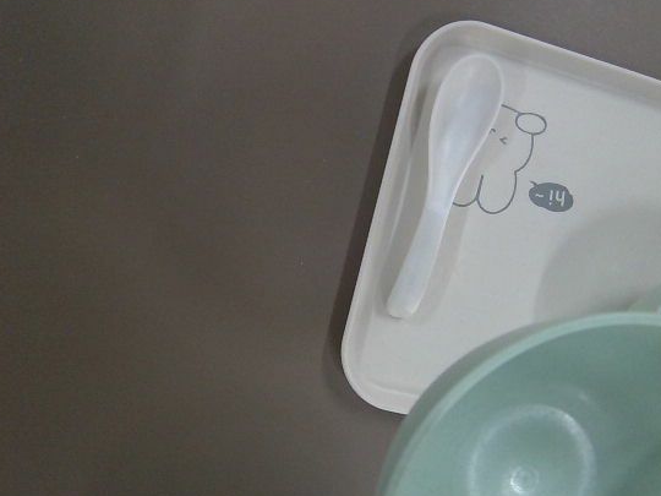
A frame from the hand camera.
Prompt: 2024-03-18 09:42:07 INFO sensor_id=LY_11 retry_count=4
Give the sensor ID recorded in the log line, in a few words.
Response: LY_11

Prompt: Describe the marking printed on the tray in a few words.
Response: A cartoon animal with a speech bubble

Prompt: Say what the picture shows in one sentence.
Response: A white spoon lies on a pale tray with a cartoon drawing, next to a green bowl on a dark grey-brown surface.

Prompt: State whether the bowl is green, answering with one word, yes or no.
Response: Yes

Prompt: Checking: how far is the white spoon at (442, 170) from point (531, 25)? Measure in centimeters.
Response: 10.4

